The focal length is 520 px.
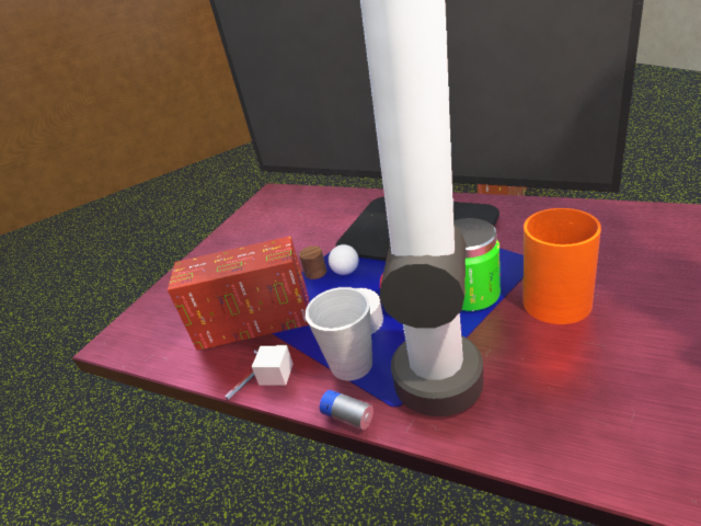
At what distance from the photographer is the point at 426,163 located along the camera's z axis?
378 millimetres

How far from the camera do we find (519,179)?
2.192 feet

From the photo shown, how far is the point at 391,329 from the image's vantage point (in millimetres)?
632

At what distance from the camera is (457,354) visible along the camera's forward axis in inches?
19.77

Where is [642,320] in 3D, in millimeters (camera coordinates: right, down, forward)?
(324, 64, 573)

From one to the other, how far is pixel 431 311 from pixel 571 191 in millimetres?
2297

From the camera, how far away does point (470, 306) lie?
2.038ft

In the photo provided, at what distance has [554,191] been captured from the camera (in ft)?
8.226

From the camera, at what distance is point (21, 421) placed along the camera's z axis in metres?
1.876

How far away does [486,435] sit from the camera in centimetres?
49.1

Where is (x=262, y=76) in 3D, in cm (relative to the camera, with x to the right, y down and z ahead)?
(-12.9, -27.4, 75.7)

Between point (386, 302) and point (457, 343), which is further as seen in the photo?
point (457, 343)

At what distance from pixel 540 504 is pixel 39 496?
168.0 cm

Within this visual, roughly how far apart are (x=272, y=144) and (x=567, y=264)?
1.612 feet

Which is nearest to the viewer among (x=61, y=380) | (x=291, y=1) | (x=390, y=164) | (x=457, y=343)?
(x=390, y=164)

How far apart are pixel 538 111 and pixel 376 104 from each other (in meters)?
0.318

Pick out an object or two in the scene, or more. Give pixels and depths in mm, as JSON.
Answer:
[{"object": "battery", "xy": [346, 409], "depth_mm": 516}, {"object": "block", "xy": [272, 365], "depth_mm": 574}, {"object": "cup", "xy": [345, 341], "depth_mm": 532}, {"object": "mug", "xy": [560, 266], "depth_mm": 546}]

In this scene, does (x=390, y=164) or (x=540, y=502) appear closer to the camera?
(x=390, y=164)
